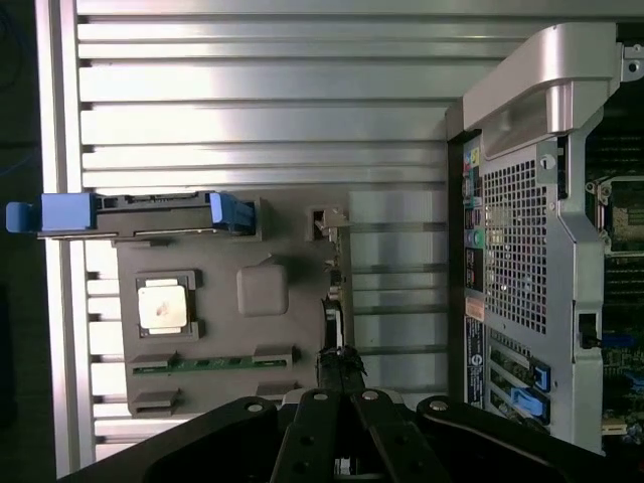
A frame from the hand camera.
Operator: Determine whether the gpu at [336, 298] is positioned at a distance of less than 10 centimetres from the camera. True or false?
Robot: False.
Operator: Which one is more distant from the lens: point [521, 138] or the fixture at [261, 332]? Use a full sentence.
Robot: Of point [521, 138] and the fixture at [261, 332], the camera is farther from the fixture at [261, 332].
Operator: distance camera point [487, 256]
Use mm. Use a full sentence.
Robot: Point [487, 256] sits 321 millimetres from the camera.
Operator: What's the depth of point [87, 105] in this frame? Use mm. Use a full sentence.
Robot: From the lens, point [87, 105] is about 374 millimetres away.
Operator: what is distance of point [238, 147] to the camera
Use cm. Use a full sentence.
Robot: Point [238, 147] appears at a camera distance of 37.6 centimetres.
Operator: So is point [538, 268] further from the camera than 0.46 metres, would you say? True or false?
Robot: False.
